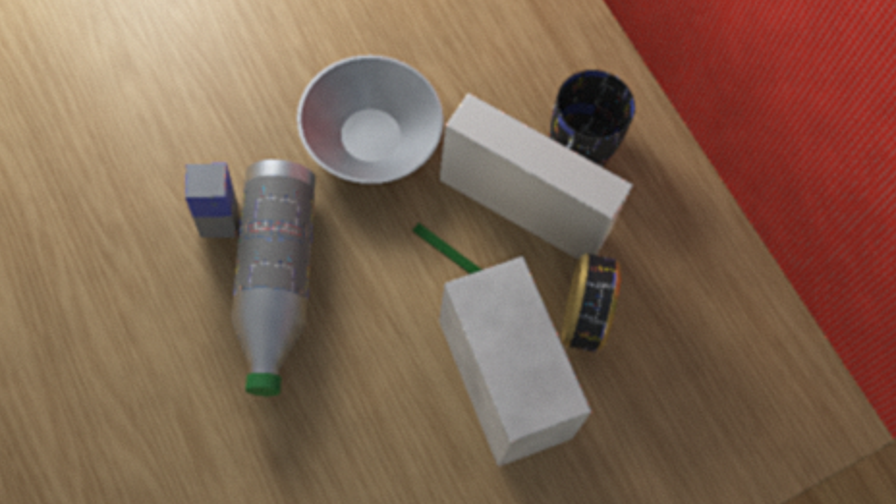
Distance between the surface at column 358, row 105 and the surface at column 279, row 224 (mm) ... 176
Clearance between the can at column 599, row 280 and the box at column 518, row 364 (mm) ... 20
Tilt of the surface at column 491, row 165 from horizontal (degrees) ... 90
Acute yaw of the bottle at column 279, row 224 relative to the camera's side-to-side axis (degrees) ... 89
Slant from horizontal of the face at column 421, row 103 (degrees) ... 42
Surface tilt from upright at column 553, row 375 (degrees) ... 90
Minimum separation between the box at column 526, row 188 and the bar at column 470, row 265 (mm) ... 50
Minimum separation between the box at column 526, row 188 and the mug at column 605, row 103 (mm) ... 7
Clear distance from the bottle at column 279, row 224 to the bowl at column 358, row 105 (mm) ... 11
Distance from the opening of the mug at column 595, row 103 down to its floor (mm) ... 71
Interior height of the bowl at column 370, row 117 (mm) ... 34
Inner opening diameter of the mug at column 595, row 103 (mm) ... 71
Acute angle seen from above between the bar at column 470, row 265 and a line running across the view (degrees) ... 38
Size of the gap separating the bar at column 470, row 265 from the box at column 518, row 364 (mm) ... 19
